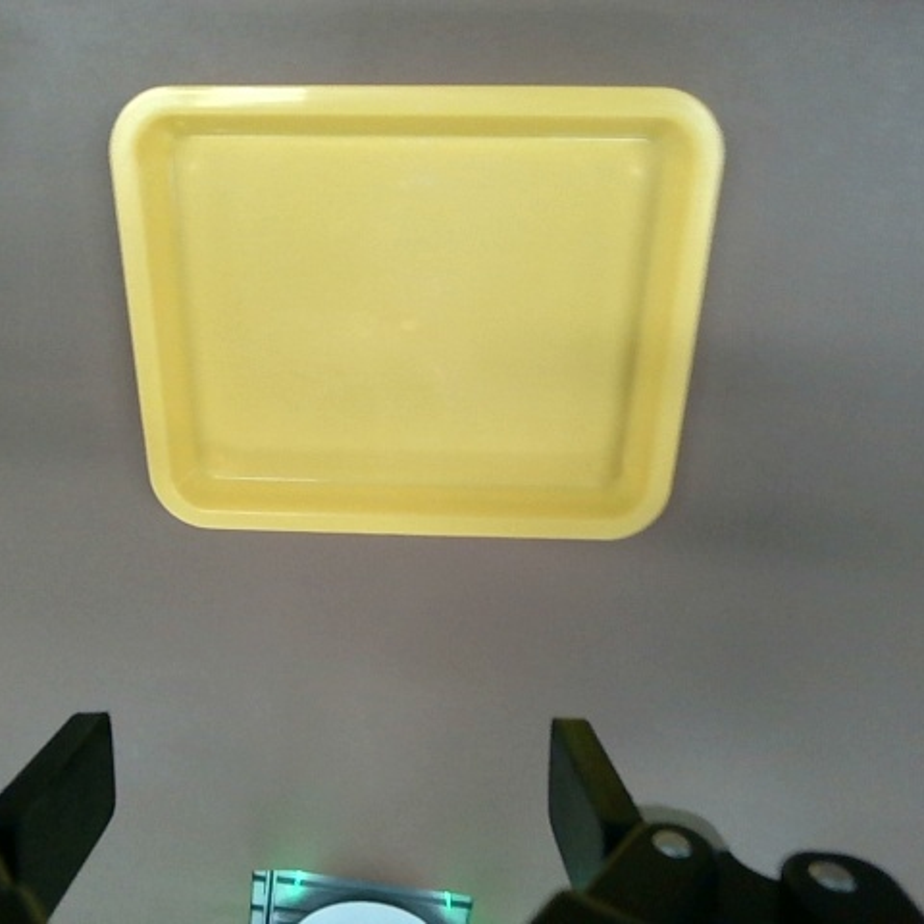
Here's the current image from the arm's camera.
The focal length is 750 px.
Before the grasp: does the yellow tray located at (416, 299) fit within a 100 mm grip aperture? (yes/no)
no
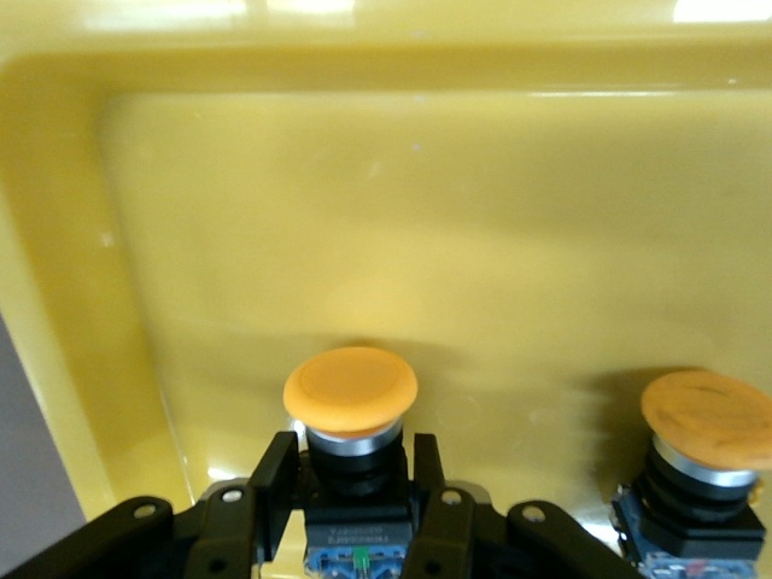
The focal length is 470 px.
Before the grasp: does the yellow cap located at (350, 391) fit within a 20 mm grip aperture? (yes/no)
no
